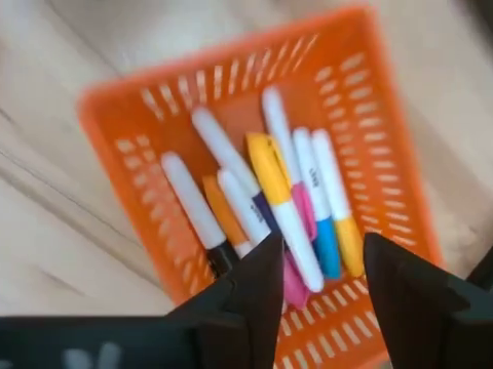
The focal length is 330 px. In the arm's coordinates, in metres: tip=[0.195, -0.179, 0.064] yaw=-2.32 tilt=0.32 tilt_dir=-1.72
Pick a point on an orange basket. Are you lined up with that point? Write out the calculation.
Orange basket: at (316, 56)
Going straight down, the gripper lands at: (279, 200)
Offset right in the image: about 0.017 m
Offset up in the image: about 0.070 m
Image right, in the arm's axes = (cos(yaw), sin(yaw)) = (cos(-2.32), sin(-2.32)) = (-0.681, -0.732)
Image up, in the arm's axes = (-sin(yaw), cos(yaw)) = (0.732, -0.681)
Move = offset right * image right + offset up * image up = 0.017 * (-0.681, -0.732) + 0.070 * (0.732, -0.681) = (0.040, -0.060) m
Goal = tip + move = (0.195, -0.179) + (0.040, -0.060) = (0.235, -0.239) m
Length of the move = sqrt(0.040^2 + (-0.060)^2) = 0.072 m
Lined up (within 0.02 m)? 0.072 >= 0.02, so no
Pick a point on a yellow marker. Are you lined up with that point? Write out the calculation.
Yellow marker: at (219, 204)
Going straight down, the gripper lands at: (279, 200)
Offset right in the image: about -0.029 m
Offset up in the image: about -0.001 m
Image right, in the arm's axes = (cos(yaw), sin(yaw)) = (cos(-2.32), sin(-2.32)) = (-0.681, -0.732)
Image up, in the arm's axes = (-sin(yaw), cos(yaw)) = (0.732, -0.681)
Move = offset right * image right + offset up * image up = -0.029 * (-0.681, -0.732) + (-0.001) * (0.732, -0.681) = (0.019, 0.022) m
Goal = tip + move = (0.195, -0.179) + (0.019, 0.022) = (0.214, -0.157) m
Length of the move = sqrt(0.019^2 + 0.022^2) = 0.029 m
Lined up (within 0.02 m)? 0.029 >= 0.02, so no
